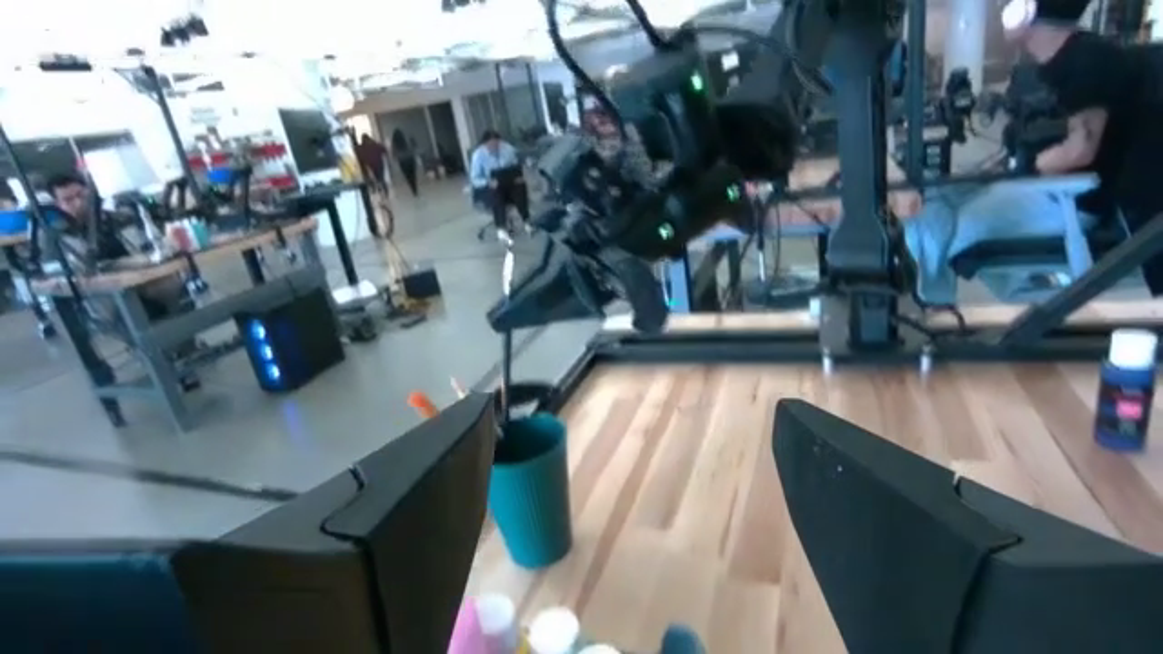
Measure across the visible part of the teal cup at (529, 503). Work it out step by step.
Physical size: about 12.4 cm
Endpoints: (524, 417), (533, 569)
Size in pixels = sqrt((533 - 524)^2 + (569 - 417)^2) = 152 px
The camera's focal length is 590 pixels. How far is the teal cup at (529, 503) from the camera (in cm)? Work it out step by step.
Distance = focal length * physical size / size in pixels = 590 * 12.4 / 152 = 48.1 cm
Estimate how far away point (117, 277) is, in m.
2.712
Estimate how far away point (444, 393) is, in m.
2.938
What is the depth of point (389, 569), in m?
0.063
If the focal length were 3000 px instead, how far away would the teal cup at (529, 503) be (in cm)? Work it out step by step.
Distance = focal length * physical size / size in pixels = 3000 * 12.4 / 152 = 244.7 cm
